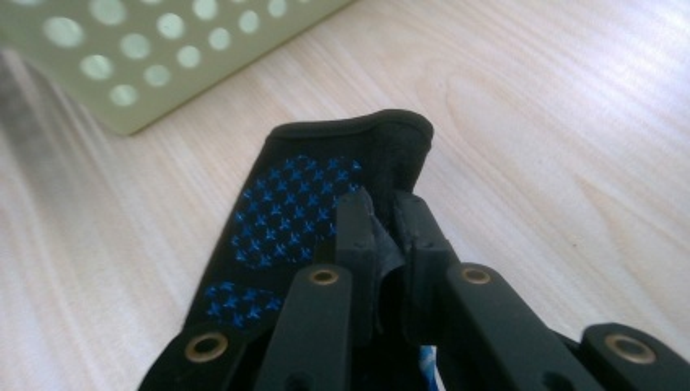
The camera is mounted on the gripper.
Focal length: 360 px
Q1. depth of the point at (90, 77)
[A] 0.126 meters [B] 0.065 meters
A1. A

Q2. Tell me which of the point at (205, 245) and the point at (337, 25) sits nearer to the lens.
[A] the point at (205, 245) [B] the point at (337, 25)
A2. A

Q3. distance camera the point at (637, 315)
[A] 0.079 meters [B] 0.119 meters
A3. B

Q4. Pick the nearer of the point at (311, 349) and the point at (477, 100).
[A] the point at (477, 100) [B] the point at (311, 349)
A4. B

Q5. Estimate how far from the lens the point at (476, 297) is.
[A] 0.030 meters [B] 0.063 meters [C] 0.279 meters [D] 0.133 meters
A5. B

